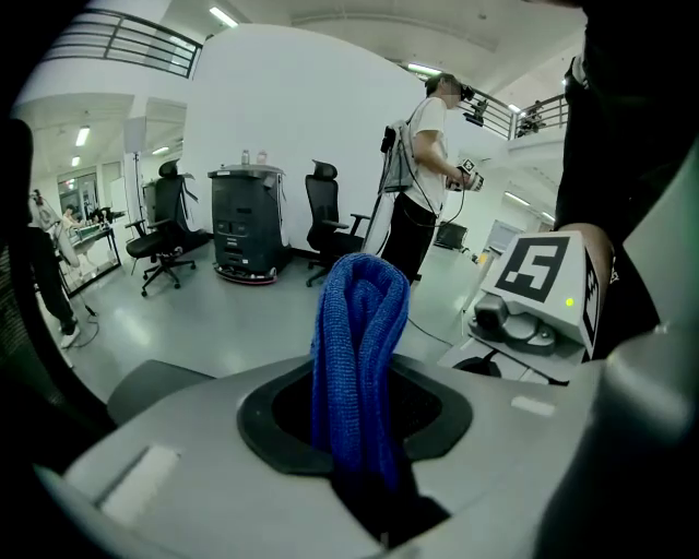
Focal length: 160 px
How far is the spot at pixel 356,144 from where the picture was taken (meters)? 1.472 m
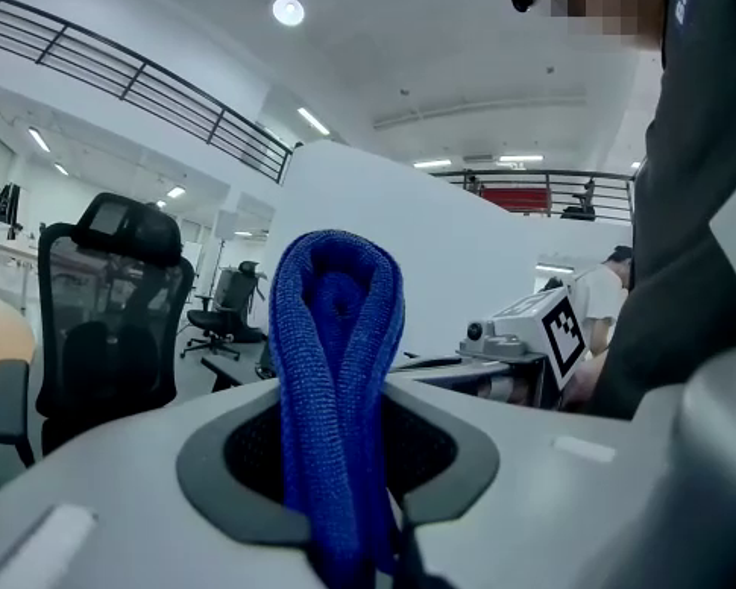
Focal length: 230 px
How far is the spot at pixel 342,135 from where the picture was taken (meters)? 5.034 m
